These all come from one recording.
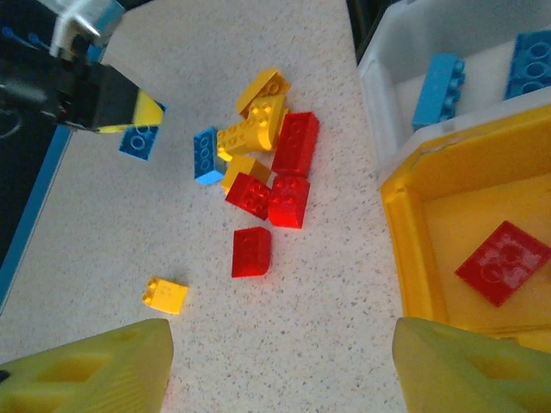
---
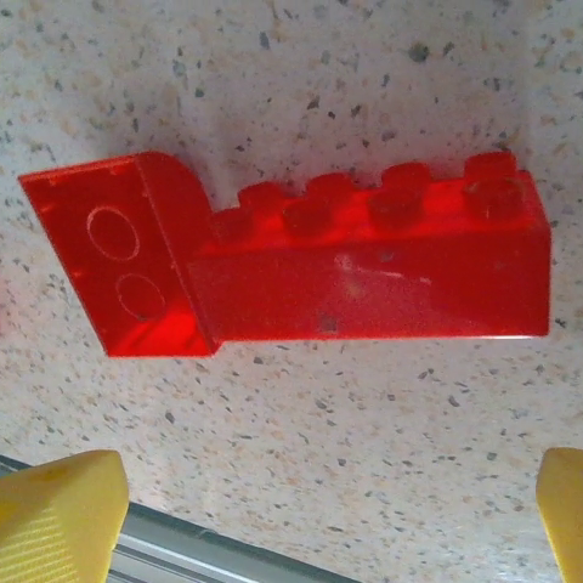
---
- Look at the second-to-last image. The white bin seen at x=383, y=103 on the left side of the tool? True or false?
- false
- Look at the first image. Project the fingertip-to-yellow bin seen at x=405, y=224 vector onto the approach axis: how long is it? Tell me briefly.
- 13.9 cm in the pointing direction.
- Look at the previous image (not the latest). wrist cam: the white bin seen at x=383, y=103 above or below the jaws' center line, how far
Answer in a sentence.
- Move 2.9 cm up.
